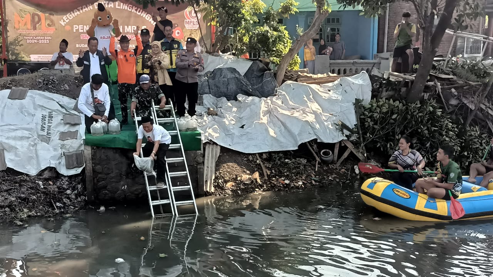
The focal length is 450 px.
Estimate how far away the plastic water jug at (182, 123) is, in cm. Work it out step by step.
Endpoints: (181, 117), (182, 131)
Physical size ≈ 28.3 cm
Size in the image = √((182 − 181)² + (131 − 117)²) = 14 px
Depth = focal length × physical size / size in the image = 450 × 28.3 / 14 = 909.6 cm
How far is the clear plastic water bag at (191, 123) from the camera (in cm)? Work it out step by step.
Endpoints: (189, 115), (189, 131)
Physical size ≈ 30.6 cm
Size in the image = 131 − 115 = 16 px
Depth = focal length × physical size / size in the image = 450 × 30.6 / 16 = 860.6 cm
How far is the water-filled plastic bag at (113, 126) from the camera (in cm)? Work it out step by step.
Endpoints: (114, 118), (114, 134)
Physical size ≈ 29.9 cm
Size in the image = 134 − 118 = 16 px
Depth = focal length × physical size / size in the image = 450 × 29.9 / 16 = 840.9 cm
